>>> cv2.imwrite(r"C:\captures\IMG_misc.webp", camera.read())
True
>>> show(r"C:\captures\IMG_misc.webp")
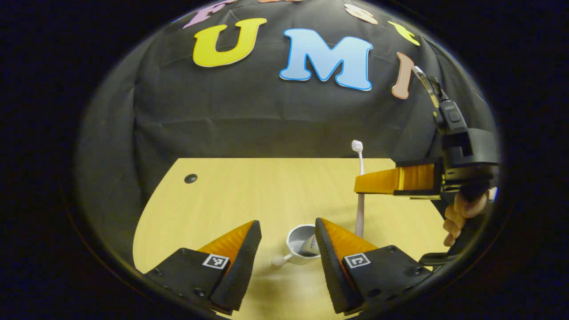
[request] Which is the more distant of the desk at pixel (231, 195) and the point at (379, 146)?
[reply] point at (379, 146)
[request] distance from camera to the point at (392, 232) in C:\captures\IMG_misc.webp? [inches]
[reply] 11.2
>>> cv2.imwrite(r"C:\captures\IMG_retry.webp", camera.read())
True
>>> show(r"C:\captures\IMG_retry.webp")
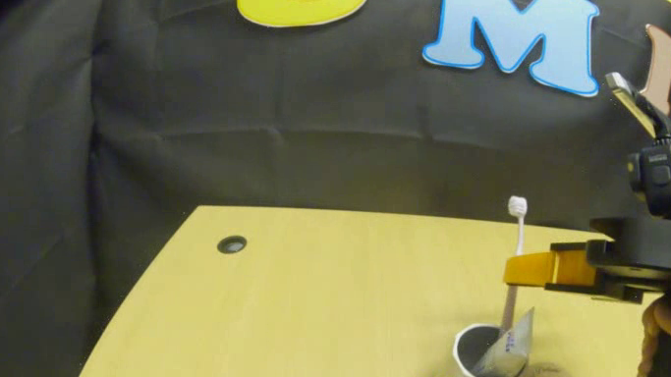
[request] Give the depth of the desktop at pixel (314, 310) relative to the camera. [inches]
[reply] 15.6
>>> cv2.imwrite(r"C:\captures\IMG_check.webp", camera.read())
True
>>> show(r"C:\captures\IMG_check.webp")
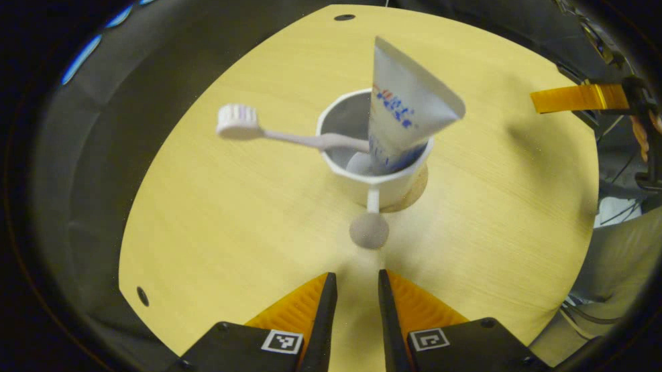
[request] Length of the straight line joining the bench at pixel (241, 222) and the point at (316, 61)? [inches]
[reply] 12.5
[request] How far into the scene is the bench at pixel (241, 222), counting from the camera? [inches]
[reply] 9.6
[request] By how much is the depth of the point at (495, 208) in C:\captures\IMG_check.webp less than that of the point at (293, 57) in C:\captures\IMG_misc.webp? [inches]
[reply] 8.5
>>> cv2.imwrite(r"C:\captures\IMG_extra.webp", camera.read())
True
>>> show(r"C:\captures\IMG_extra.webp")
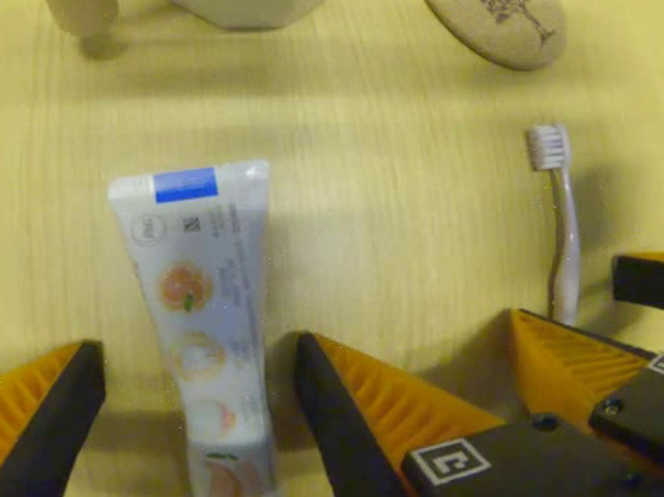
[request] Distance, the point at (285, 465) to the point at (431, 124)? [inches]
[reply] 6.4
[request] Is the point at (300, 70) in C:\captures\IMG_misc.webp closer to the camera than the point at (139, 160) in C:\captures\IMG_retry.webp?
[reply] yes
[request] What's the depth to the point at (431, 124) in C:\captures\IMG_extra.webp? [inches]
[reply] 6.8
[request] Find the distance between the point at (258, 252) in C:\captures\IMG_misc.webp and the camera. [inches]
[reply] 10.0
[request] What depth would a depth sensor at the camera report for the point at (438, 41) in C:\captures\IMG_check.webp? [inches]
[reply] 11.2
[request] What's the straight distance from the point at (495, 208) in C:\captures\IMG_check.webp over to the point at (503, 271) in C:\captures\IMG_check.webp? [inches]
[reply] 3.3
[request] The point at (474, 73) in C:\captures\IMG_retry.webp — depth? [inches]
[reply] 22.1
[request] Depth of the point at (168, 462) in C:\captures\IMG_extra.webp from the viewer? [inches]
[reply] 5.7
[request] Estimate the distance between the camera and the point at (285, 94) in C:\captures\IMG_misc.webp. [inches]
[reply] 19.5
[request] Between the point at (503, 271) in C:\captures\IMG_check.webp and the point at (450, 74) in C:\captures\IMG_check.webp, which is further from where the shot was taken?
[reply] point at (450, 74) in C:\captures\IMG_check.webp
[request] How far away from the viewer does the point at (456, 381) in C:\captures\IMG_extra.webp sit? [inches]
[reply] 7.0
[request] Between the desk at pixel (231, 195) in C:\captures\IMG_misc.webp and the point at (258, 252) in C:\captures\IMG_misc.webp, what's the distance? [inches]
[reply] 8.6
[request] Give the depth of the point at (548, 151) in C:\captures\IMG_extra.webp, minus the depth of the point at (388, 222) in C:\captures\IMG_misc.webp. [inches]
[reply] -5.5
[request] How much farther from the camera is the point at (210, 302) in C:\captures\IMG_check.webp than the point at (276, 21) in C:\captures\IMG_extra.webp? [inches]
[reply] 2.9
